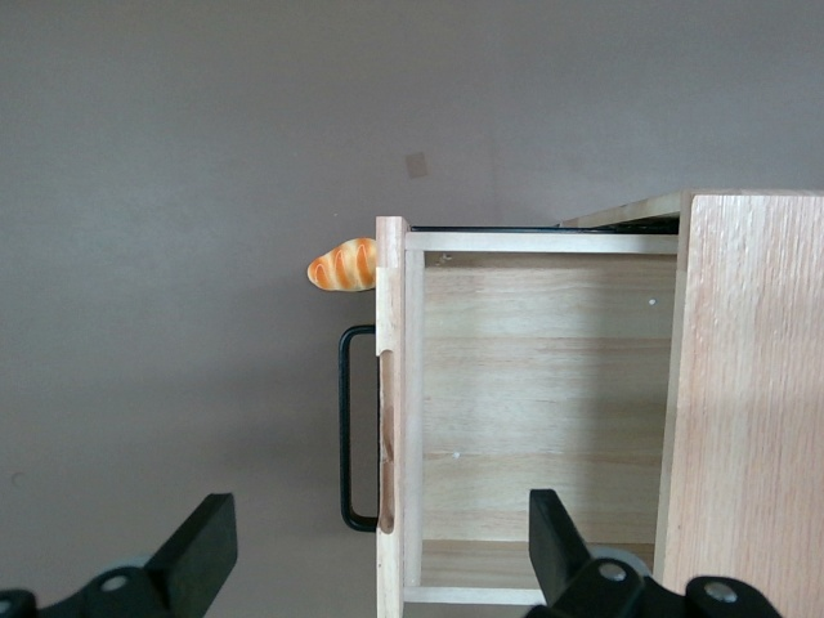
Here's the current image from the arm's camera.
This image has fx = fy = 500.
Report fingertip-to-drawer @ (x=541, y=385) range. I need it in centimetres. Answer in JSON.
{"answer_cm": 29.6}
